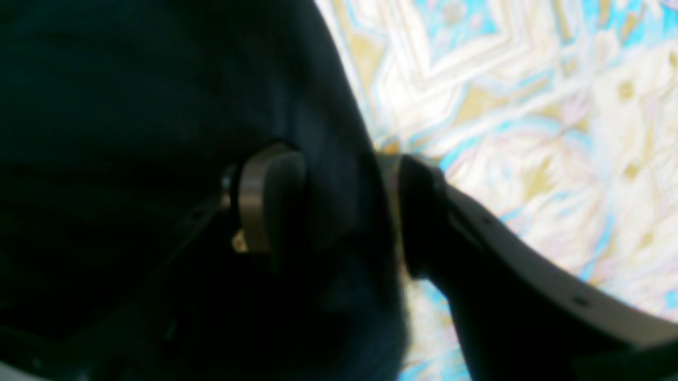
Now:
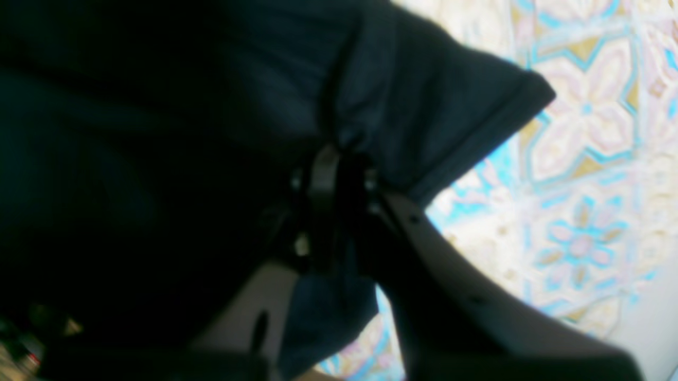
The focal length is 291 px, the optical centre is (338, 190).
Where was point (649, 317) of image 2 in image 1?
out of view
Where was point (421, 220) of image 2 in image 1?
on the gripper
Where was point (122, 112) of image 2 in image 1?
out of view
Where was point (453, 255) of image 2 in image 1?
on the gripper
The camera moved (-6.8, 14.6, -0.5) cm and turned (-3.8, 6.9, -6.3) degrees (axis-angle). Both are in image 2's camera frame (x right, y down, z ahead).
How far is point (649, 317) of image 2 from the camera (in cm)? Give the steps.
Same point in image 1: out of view, so can't triangulate
Depth ≈ 22.5 cm
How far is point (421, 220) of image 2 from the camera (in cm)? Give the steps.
Same point in image 1: it moves with the camera, so can't triangulate
Depth ≈ 8.1 cm
